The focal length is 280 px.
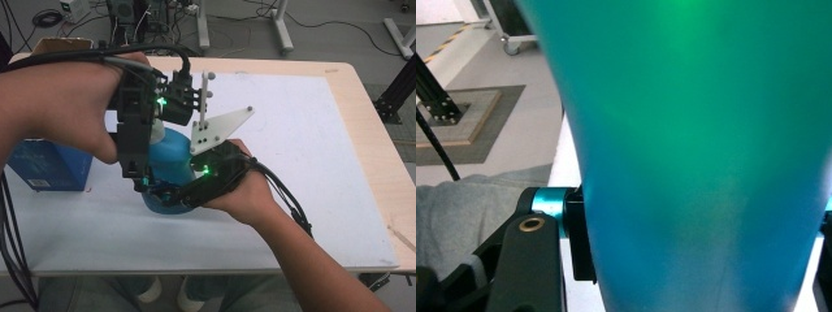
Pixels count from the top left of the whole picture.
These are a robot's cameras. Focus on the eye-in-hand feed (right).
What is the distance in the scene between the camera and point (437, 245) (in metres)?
0.303

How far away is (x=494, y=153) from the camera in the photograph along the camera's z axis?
53.32 inches

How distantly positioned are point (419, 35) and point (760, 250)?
316.3 centimetres

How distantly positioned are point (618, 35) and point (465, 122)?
1.686 m

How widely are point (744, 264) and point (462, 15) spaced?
119.05 inches

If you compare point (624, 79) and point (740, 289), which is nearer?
point (624, 79)

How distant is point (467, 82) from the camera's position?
1857 millimetres

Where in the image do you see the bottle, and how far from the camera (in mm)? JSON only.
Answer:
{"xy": [709, 130], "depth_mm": 46}

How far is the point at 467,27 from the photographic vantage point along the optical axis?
2519 millimetres

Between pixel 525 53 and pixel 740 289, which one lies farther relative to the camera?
pixel 525 53

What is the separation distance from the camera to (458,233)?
31.1cm

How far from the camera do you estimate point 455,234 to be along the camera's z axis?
0.311 meters

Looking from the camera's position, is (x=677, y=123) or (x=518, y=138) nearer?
(x=677, y=123)

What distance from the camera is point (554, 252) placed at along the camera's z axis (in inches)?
2.50

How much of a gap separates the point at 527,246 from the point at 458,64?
7.808 ft

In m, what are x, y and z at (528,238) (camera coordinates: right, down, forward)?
(-0.022, 0.019, 0.068)

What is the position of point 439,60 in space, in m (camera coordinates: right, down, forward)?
(-1.316, -0.688, 2.125)

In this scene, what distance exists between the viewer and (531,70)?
187.0 centimetres
